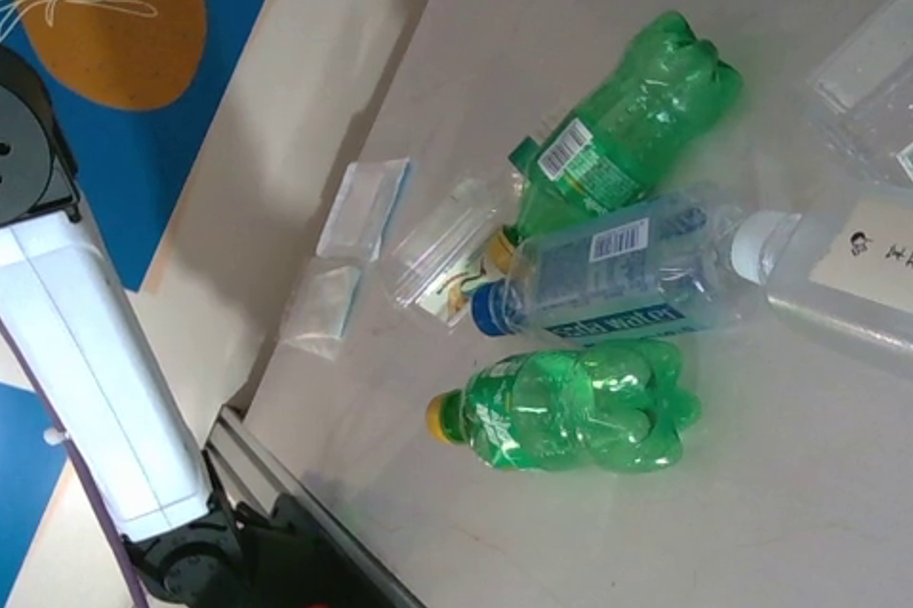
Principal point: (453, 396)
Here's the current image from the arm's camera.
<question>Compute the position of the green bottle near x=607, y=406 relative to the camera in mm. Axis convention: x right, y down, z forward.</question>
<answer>68, 5, 331</answer>
